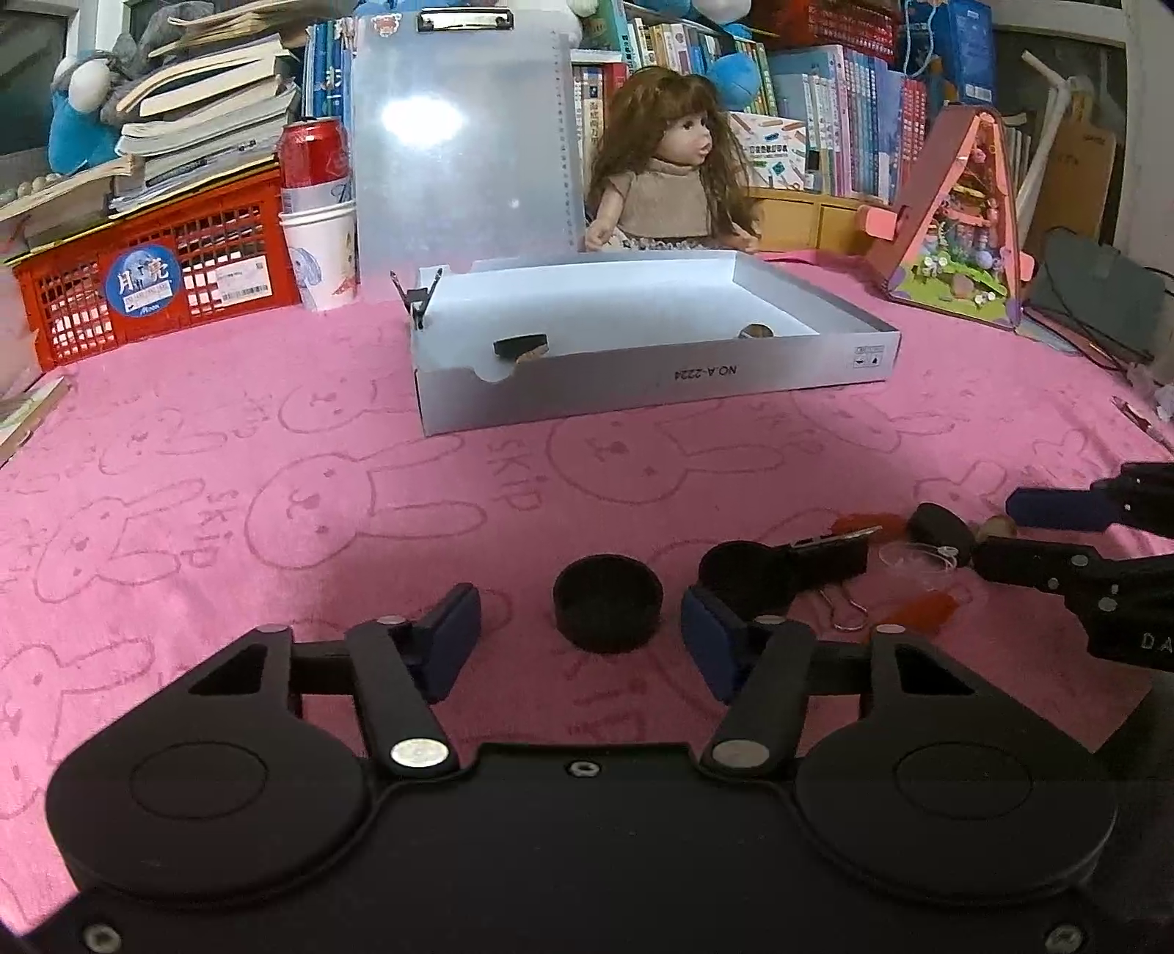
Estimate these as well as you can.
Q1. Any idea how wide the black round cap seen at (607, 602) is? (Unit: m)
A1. 0.032 meters

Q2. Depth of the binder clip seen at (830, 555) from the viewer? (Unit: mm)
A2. 173 millimeters

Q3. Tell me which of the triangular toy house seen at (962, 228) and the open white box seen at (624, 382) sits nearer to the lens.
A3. the open white box

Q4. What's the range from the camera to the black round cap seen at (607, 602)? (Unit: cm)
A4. 16.1 centimeters

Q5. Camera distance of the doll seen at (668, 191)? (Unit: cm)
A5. 49.6 centimeters

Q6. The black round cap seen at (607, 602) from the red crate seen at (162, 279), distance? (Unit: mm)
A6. 573 millimeters

